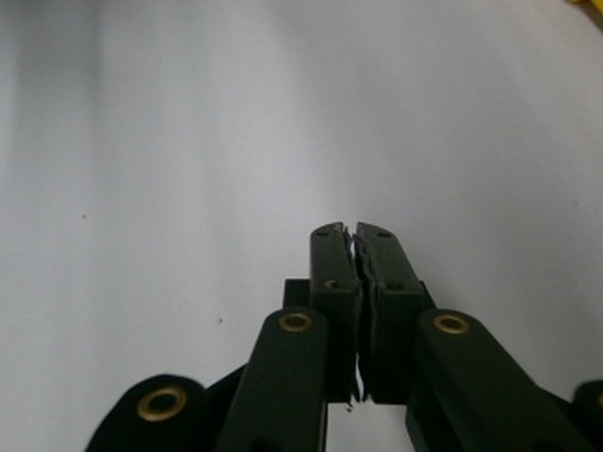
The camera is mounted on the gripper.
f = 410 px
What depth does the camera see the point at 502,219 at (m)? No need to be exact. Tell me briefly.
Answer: Looks like 0.13 m.
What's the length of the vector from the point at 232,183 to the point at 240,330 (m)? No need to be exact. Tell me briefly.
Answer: Close to 0.05 m.
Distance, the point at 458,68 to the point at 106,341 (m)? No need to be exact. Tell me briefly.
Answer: About 0.16 m apart.
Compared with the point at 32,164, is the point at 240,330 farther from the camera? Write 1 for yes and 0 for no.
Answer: 0
